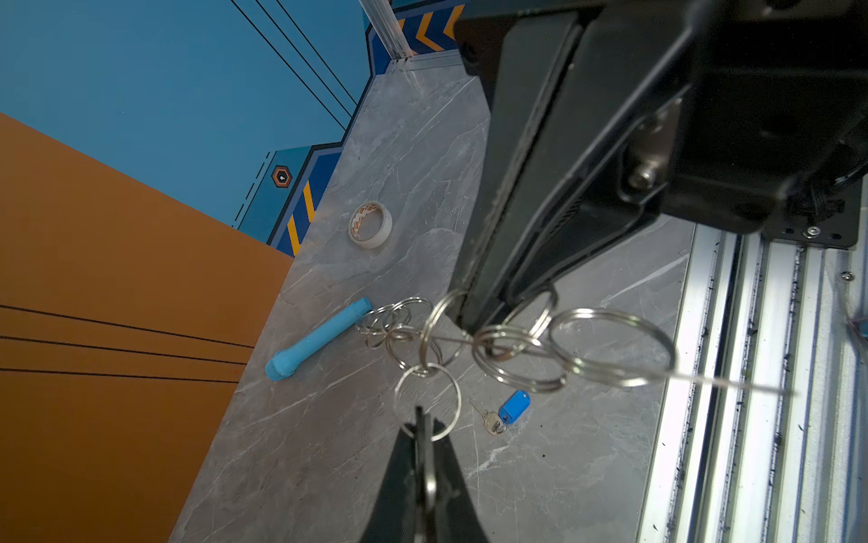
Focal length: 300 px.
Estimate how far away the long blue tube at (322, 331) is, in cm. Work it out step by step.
True size ≈ 23.2 cm
Edges: (268, 376), (366, 297)
Apparent size = sqrt((366 - 268)^2 + (376 - 297)^2) = 126 px
Depth = focal length * true size / apparent size = 300 * 23.2 / 126 = 55.2 cm
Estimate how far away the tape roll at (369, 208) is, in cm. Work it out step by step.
True size ≈ 9.0 cm
Edges: (356, 243), (385, 207)
Apparent size = sqrt((385 - 356)^2 + (243 - 207)^2) = 46 px
Depth = focal length * true size / apparent size = 300 * 9.0 / 46 = 58.7 cm
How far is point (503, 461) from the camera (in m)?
0.400
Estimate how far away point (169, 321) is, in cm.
53.3
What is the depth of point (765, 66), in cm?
7.0
